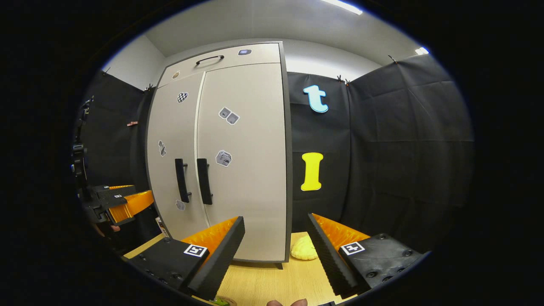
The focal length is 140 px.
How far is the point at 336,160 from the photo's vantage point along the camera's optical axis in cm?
97.6

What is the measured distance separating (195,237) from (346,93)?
4.486 feet

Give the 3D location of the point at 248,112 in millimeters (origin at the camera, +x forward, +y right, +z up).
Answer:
(348, -66, 136)

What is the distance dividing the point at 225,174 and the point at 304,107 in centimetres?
84.5

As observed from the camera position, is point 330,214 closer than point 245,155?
No

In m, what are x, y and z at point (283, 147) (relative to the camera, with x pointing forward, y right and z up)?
(0.356, 0.029, 0.026)

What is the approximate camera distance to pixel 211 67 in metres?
0.349

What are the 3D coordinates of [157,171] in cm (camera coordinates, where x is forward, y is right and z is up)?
(35.7, -41.8, -6.4)

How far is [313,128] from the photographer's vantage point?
0.954 metres

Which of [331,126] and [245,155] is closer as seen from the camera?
[245,155]

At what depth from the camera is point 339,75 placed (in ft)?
3.275

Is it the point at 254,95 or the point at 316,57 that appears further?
the point at 316,57

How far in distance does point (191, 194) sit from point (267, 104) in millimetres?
378

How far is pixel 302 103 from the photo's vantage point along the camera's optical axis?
37.18 inches

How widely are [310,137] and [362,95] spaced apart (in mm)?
604

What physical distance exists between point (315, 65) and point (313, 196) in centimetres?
135.6

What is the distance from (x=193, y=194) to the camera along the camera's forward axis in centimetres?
35.6

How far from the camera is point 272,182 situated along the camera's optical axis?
0.360 m

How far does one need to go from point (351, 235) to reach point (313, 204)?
3.274ft

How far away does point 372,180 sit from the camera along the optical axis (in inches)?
29.66

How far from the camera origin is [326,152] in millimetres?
967
